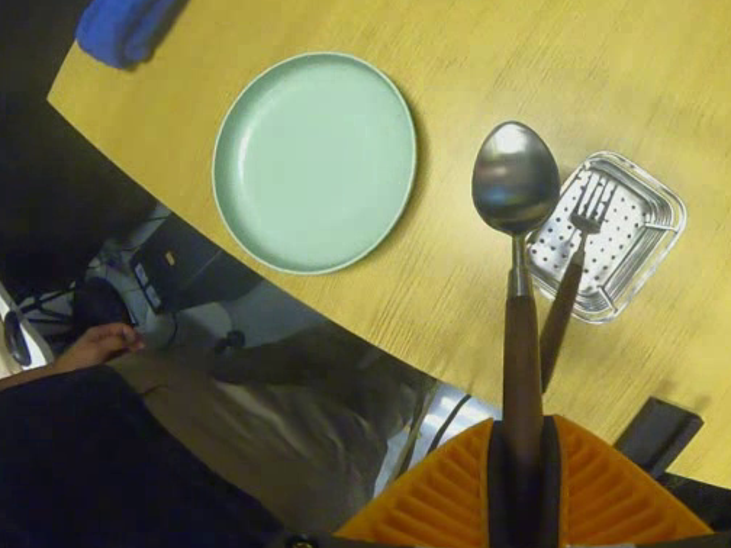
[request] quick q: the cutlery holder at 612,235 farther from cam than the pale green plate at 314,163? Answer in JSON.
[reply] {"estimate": false}
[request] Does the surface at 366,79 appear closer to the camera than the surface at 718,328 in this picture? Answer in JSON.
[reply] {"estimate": false}
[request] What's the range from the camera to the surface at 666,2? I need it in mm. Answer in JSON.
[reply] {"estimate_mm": 273}
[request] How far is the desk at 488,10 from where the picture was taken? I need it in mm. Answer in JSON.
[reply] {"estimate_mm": 342}
